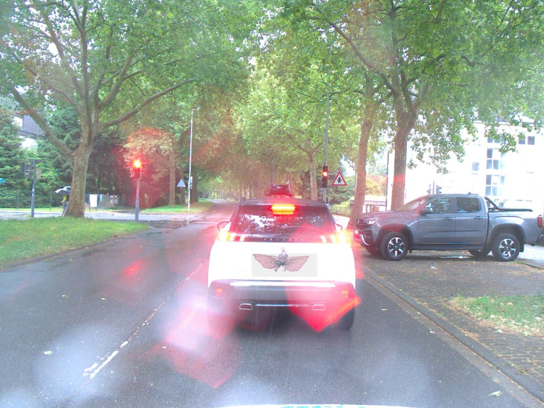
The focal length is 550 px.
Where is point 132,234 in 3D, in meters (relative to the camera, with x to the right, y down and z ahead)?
(-5.63, 1.17, 22.57)

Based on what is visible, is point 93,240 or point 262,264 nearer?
point 262,264

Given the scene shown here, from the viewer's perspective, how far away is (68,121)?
58766 millimetres

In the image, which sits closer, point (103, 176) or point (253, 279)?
point (253, 279)

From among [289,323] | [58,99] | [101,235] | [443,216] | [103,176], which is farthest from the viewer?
[103,176]

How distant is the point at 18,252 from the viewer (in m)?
12.9

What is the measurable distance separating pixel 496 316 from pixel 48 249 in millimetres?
11314

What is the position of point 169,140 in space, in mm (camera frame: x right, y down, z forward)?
(-9983, -5880, 54484)

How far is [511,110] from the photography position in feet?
63.2

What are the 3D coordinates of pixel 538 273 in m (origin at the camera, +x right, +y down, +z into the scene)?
(6.19, 1.53, 12.63)

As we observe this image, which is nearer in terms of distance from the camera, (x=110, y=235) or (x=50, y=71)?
(x=110, y=235)

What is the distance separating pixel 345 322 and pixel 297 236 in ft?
3.45

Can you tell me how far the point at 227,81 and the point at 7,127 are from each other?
29.0 m

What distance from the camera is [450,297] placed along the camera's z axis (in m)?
8.88

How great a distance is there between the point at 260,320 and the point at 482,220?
11051mm

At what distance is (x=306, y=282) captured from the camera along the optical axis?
20.1 ft

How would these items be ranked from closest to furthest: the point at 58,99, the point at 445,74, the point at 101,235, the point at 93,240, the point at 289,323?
1. the point at 289,323
2. the point at 445,74
3. the point at 93,240
4. the point at 101,235
5. the point at 58,99

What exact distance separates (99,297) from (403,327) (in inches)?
189

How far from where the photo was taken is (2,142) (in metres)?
49.3

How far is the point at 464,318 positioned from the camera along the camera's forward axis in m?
7.27

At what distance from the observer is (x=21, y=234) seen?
17.5m

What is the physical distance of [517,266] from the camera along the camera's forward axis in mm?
13883

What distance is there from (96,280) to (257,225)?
511 cm
